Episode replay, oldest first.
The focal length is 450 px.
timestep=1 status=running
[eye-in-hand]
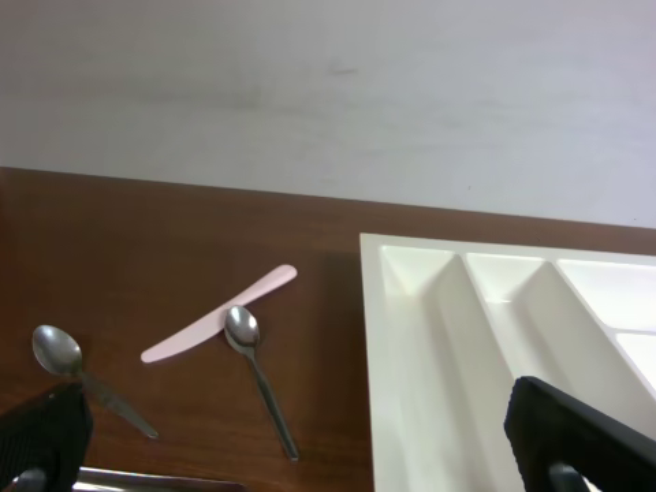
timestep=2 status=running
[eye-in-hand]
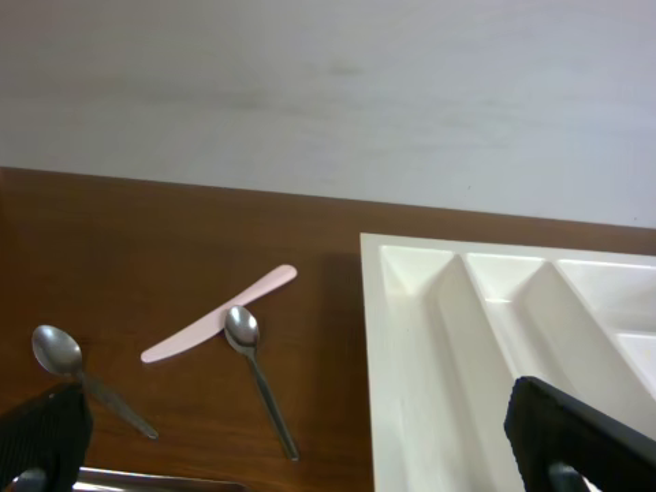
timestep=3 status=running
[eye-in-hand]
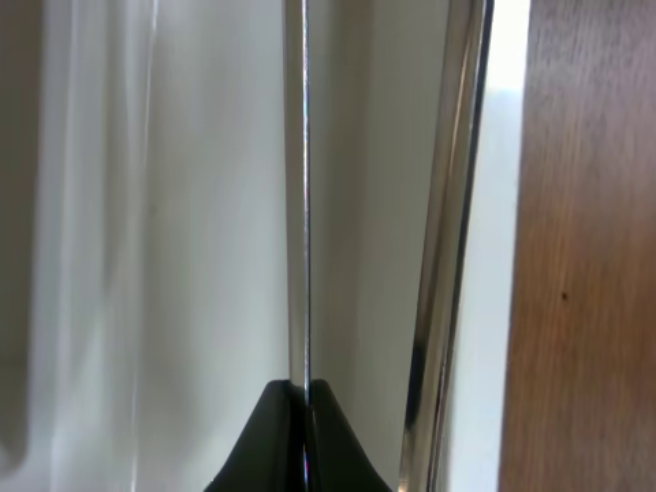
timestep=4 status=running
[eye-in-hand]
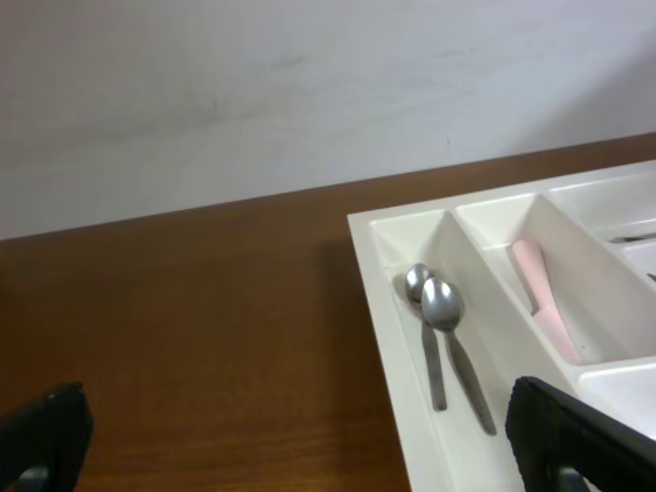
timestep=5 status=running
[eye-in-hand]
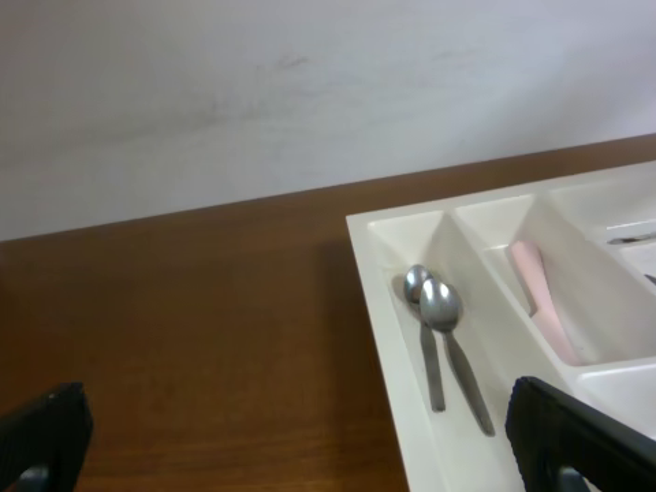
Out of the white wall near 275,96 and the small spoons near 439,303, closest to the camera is the small spoons.
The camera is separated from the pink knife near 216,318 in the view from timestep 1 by 37.6 cm.
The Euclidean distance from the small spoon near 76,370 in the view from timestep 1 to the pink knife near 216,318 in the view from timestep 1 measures 11.2 cm.
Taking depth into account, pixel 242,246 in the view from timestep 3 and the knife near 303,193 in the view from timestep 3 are 2.8 cm apart.
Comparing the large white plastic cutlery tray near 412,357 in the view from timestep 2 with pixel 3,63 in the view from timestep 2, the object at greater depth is pixel 3,63 in the view from timestep 2.
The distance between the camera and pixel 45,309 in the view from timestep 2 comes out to 37.1 cm.
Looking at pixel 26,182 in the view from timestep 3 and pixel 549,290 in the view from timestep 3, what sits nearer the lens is pixel 26,182 in the view from timestep 3.
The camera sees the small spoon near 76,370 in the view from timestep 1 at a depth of 31.3 cm.
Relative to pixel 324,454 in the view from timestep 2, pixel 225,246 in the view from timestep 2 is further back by 21.2 cm.
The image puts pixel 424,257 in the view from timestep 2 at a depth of 41.8 cm.
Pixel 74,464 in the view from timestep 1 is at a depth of 8.7 cm.
